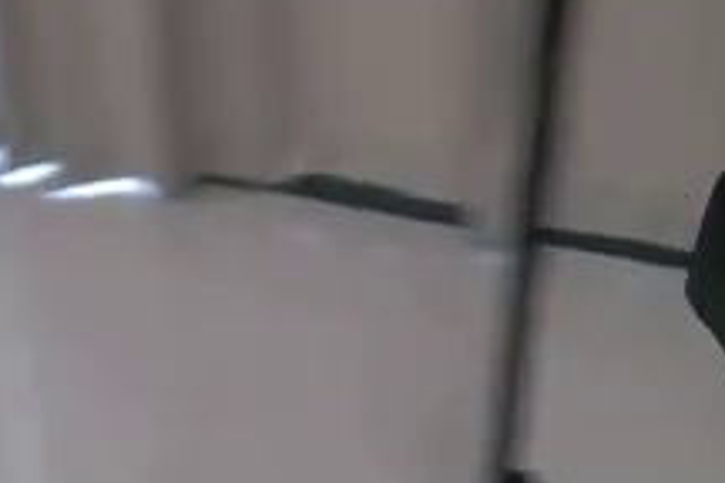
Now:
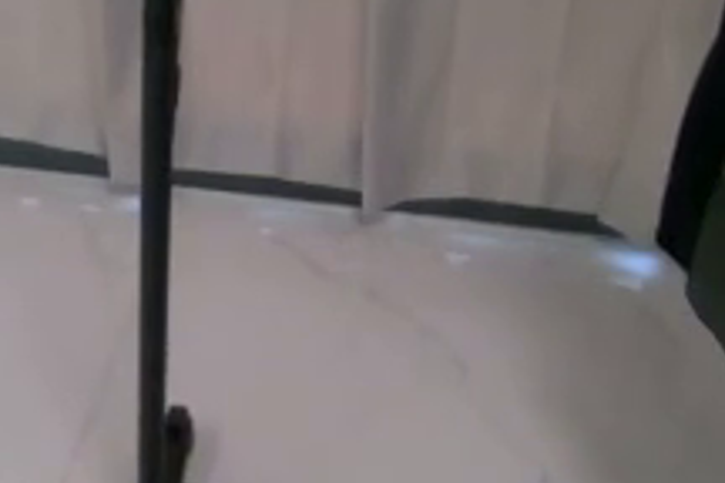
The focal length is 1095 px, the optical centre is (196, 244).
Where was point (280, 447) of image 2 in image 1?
out of view
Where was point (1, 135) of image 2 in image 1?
[370, 180]
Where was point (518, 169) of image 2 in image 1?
out of view
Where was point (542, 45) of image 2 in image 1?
out of view
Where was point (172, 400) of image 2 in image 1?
[515, 465]
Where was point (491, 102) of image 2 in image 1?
out of view
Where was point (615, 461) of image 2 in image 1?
out of view
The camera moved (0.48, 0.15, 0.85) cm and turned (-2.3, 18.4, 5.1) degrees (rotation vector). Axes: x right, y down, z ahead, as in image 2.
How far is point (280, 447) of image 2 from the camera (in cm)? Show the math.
Same point in image 1: out of view, so can't triangulate
Depth: about 123.6 cm
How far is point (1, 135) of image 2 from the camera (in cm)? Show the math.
Same point in image 1: (370, 180)
Lens distortion: small
With the camera's turn undone = (370, 180) rotated by (2.3, -18.4, -5.1) degrees = (7, 136)
Parallax in x = 7 - 1 = 6 px, too small to triangulate
Depth: about 179.4 cm
